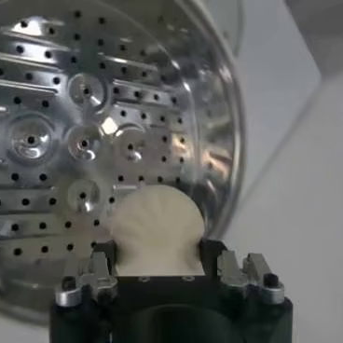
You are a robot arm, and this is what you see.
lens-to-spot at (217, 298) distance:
0.148 m
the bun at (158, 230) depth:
0.216 m
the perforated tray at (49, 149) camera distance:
0.281 m
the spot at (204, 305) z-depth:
0.142 m
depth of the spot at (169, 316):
0.127 m
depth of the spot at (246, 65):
0.622 m
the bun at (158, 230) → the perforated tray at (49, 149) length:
0.139 m
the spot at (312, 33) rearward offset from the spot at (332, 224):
0.505 m
